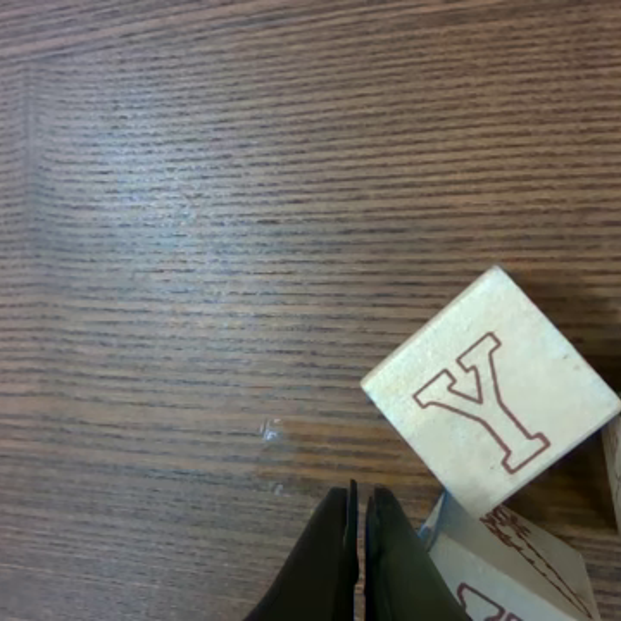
The width of the numbered cube @ (487, 388) is 30 mm.
The distance from the camera to the numbered cube @ (487, 388) is 89 mm.
